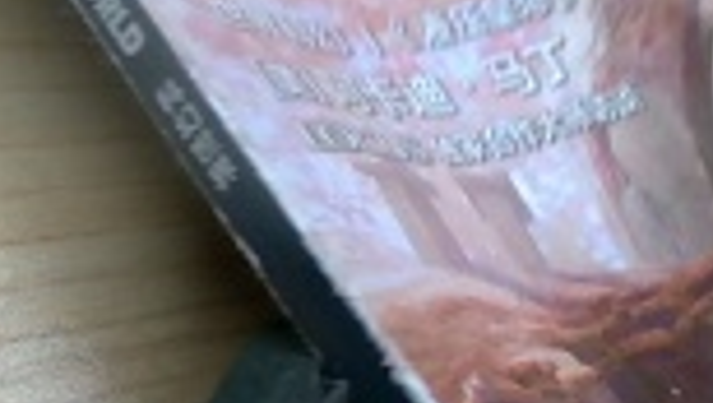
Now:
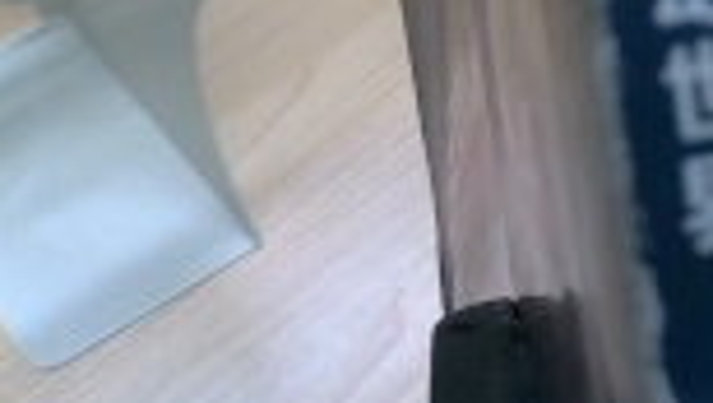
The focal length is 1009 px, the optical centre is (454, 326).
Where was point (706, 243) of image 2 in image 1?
moved
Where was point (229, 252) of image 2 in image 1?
out of view
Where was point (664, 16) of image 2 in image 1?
moved
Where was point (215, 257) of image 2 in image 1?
out of view
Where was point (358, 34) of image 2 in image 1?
out of view
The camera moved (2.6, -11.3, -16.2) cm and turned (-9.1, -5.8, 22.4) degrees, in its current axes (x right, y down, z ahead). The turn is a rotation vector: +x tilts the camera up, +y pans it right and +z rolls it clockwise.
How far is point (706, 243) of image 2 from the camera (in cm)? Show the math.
Match in image 1: it moved, so can't triangulate
Estimated depth ≈ 4.2 cm
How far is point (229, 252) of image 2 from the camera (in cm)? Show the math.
Match in image 1: out of view, so can't triangulate
Estimated depth ≈ 34.6 cm
